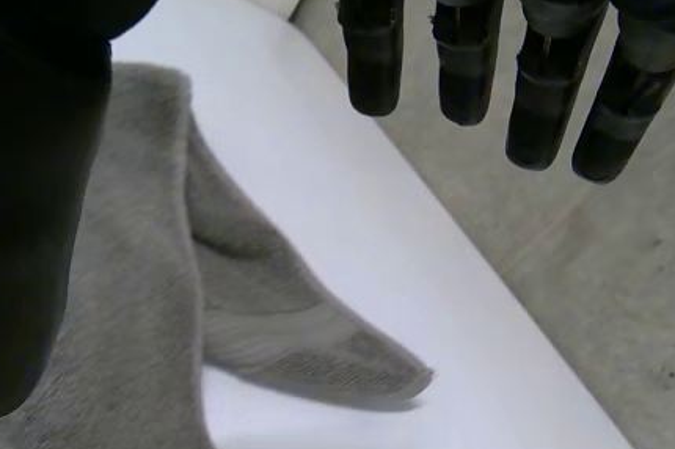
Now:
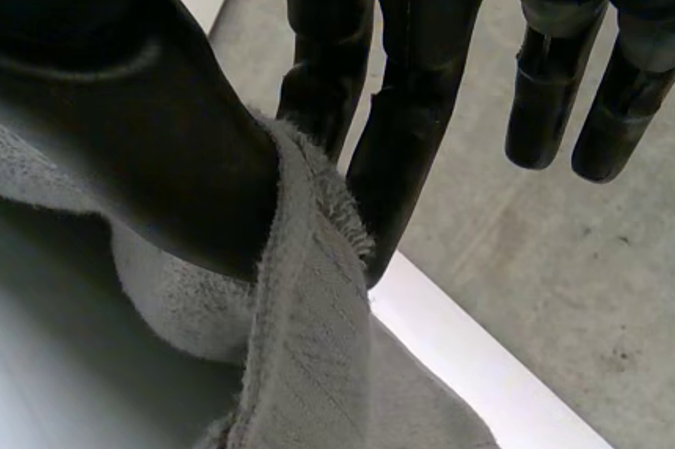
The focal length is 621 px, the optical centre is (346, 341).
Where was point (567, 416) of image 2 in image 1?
[603, 425]
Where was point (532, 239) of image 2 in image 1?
[600, 242]
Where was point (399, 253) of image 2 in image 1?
[464, 236]
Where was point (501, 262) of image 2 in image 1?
[564, 261]
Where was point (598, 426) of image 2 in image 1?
[634, 439]
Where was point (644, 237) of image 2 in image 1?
out of view
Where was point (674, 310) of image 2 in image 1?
out of view
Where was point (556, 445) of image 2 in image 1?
out of view
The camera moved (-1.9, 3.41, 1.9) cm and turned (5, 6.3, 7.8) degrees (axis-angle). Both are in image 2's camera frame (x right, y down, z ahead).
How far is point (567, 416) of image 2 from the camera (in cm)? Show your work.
In image 1: (603, 425)
Lens distortion: small
Corrected for the turn = (603, 425) rotated by (-5, -6.3, -7.8) degrees = (541, 446)
Parallax in y = 446 - 416 = 30 px
Pixels from centre = 446 - 341 = 105 px
Depth = (focal length * move down - pixels from centre * move ahead) / parallax = (621 * 3.41 - 105 * 1.9) / 30 = (2117.61 - 199.5) / 30 = 1918.11 / 30 = 63.9 cm
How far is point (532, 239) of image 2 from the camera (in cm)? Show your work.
In image 1: (600, 242)
Lens distortion: small
Corrected for the turn = (600, 242) rotated by (-5, -6.3, -7.8) degrees = (510, 272)
Parallax in y = 272 - 239 = 33 px
Pixels from centre = 272 - 341 = -69 px
Depth = (focal length * move down - pixels from centre * move ahead) / parallax = (621 * 3.41 - (-69) * 1.9) / 33 = (2117.61 - (-131.1)) / 33 = 2248.71 / 33 = 68.1 cm
